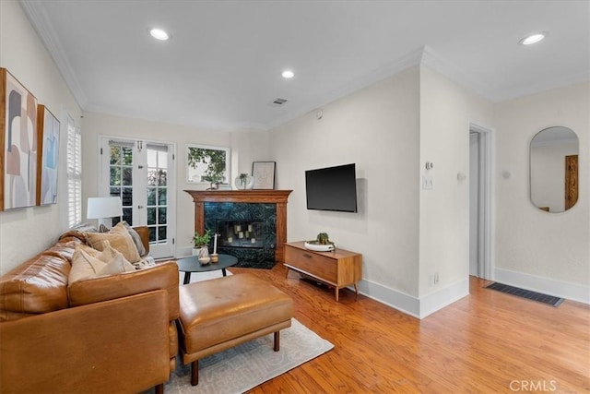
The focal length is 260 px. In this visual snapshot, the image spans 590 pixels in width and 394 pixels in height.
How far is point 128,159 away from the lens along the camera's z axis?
14.6 ft

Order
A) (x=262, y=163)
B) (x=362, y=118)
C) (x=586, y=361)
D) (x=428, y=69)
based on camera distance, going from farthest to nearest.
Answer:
(x=262, y=163) → (x=362, y=118) → (x=428, y=69) → (x=586, y=361)

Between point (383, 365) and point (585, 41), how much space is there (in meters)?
3.33

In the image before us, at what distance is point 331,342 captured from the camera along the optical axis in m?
2.16

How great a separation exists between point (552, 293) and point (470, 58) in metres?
2.93

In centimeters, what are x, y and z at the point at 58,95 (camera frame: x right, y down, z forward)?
(-248, -106, 272)

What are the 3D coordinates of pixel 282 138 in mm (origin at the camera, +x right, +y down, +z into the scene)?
(-226, -1056, 4715)

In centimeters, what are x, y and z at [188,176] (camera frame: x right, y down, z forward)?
(-203, -39, 495)

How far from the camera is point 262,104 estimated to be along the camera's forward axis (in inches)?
158

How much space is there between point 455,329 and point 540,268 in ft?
6.07

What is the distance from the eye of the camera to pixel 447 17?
6.63 feet

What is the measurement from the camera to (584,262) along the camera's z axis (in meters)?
2.93

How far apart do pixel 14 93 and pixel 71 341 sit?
1529 millimetres

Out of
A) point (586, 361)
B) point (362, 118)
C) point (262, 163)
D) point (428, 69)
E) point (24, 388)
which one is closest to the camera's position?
point (24, 388)

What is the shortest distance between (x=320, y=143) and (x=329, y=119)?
0.36m

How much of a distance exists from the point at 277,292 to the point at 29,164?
2.04 m

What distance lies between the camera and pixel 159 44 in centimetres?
242

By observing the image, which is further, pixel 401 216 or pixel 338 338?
pixel 401 216

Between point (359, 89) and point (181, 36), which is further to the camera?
point (359, 89)

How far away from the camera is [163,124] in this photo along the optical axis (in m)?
4.70

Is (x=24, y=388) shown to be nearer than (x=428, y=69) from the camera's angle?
Yes

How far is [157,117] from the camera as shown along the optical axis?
459cm

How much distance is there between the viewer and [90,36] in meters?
2.29
